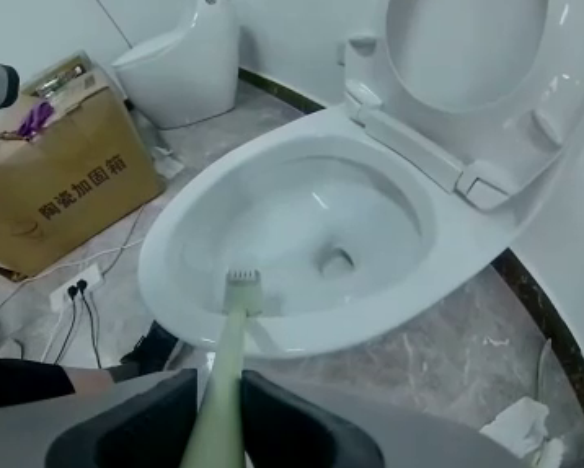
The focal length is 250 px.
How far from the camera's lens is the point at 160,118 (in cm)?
115.3

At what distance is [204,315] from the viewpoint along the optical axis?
0.236 meters

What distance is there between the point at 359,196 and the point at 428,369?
457 millimetres

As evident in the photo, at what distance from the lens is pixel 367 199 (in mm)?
508

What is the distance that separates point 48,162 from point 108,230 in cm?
36.1

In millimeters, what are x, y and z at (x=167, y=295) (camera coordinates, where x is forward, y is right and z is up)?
(248, -139, -71)

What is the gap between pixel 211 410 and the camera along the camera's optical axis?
0.286ft

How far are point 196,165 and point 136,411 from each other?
3.607 feet

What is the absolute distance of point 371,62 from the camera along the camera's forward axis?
382 mm

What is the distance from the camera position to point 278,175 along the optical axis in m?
0.451

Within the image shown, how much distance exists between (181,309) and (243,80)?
5.607 ft

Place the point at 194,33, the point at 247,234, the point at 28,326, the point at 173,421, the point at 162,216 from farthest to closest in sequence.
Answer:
the point at 194,33 > the point at 28,326 > the point at 247,234 > the point at 162,216 > the point at 173,421

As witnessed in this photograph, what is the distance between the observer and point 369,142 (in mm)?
418

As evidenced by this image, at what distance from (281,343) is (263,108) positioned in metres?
1.350

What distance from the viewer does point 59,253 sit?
2.265ft

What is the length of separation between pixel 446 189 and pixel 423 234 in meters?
0.075

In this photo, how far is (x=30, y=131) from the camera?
1.415 ft

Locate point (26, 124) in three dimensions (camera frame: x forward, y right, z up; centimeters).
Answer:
(41.9, -72.8, 34.8)

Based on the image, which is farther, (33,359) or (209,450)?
(33,359)

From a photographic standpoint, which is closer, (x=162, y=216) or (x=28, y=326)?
(x=162, y=216)

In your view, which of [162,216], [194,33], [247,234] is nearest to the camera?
[162,216]

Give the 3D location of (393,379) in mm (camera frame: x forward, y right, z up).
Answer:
(545, 261, -338)

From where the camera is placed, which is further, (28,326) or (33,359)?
(28,326)
